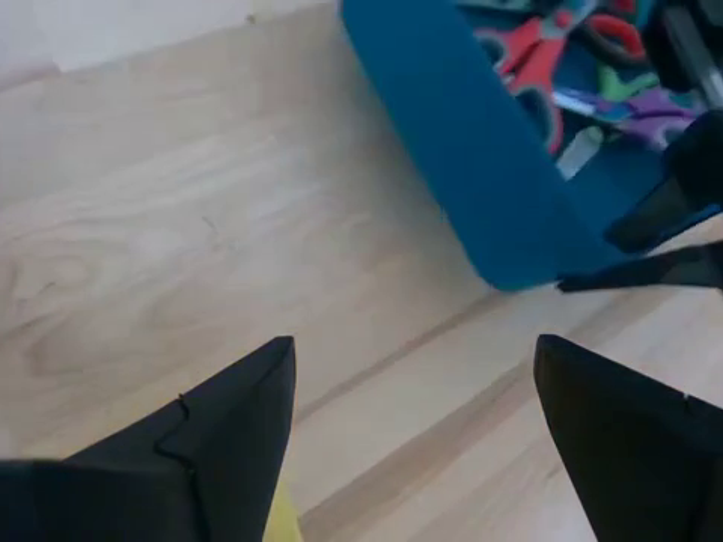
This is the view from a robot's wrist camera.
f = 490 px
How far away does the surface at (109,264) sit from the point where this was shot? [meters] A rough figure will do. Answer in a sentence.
The surface at (109,264) appears at a camera distance of 0.23 meters.
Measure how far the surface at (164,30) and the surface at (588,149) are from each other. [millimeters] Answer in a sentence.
The Euclidean distance from the surface at (164,30) to the surface at (588,149) measures 248 millimeters.
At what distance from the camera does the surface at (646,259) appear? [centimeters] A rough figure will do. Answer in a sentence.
Relative to the camera, the surface at (646,259) sits at a depth of 19 centimeters.
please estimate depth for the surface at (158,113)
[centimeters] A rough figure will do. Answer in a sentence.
The depth of the surface at (158,113) is 24 centimeters.
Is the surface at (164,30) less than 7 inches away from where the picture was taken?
no
